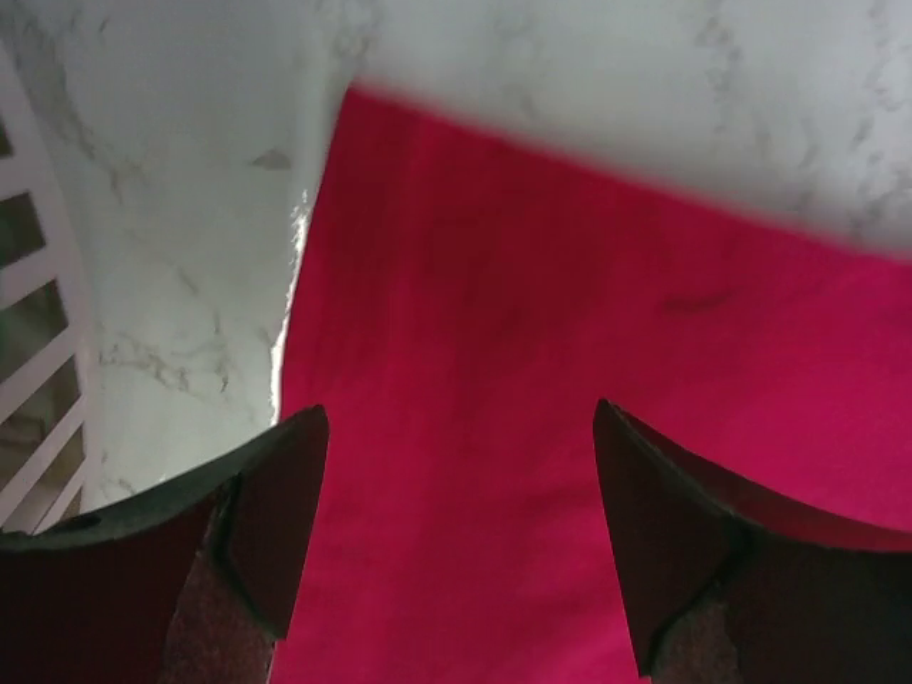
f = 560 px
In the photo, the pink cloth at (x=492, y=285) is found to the right of the gripper.
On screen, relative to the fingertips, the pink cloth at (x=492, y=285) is higher.
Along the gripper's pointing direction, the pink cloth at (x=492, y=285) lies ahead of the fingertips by 48 millimetres.
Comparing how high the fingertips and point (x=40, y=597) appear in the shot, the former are higher.
